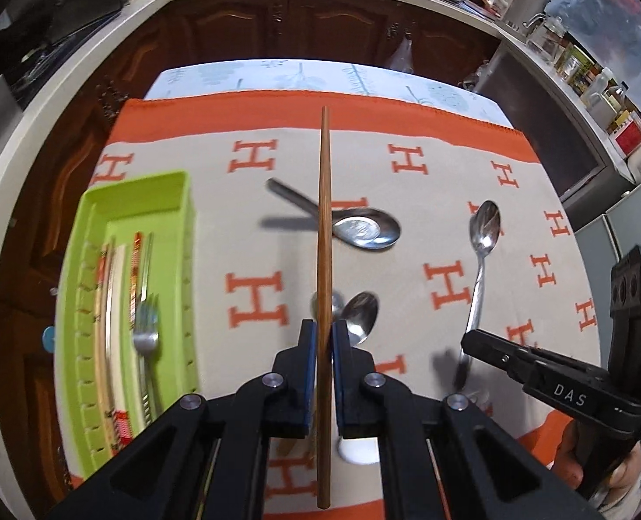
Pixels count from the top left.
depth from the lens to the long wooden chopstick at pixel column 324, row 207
approximately 14.6 cm
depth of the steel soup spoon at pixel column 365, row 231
approximately 23.6 cm
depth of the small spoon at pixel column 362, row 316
approximately 20.5 cm
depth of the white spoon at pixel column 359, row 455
approximately 16.7 cm
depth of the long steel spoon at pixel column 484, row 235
approximately 24.8 cm
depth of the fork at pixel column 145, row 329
approximately 16.8 cm
